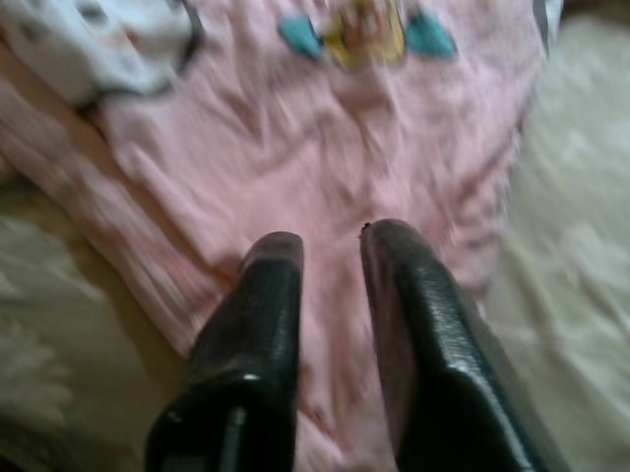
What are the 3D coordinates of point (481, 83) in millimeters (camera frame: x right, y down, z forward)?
(110, -97, 258)

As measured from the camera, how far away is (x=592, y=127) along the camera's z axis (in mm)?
297

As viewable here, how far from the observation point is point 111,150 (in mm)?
210

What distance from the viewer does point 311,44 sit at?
268mm

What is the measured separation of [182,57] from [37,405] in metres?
0.214

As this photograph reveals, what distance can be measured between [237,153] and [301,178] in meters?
0.041

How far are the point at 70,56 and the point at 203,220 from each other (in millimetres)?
114

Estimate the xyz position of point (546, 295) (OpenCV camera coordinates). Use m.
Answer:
(0.131, 0.037, 0.219)

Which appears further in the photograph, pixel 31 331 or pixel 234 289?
pixel 31 331

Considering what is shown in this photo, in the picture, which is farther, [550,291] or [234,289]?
[550,291]

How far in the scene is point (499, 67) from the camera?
0.862ft

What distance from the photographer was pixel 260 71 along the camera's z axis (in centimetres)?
25.4

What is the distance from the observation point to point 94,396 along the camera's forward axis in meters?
0.201

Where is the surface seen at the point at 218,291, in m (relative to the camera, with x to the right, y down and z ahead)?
(-0.047, 0.030, 0.190)

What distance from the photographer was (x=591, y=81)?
12.84 inches

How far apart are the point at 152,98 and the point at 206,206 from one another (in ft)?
0.244

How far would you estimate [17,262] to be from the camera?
0.702 feet

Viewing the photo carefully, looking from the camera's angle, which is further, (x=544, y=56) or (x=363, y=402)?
(x=544, y=56)

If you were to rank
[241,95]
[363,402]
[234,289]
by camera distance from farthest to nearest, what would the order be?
[241,95], [363,402], [234,289]

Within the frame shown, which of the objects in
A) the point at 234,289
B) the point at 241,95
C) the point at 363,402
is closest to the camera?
the point at 234,289

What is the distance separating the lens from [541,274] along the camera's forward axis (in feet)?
0.743

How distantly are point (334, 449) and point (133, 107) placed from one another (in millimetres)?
200

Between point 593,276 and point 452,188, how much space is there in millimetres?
101
